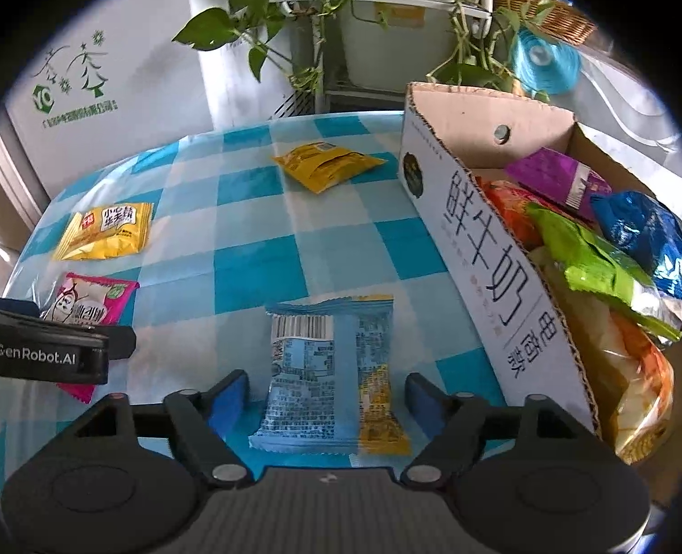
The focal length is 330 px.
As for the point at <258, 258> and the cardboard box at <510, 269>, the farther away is the point at <258, 258>.
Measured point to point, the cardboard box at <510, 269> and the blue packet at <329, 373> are 92 mm apart.
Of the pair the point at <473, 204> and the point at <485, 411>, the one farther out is the point at <473, 204>.
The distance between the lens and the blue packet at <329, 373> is 144 mm.
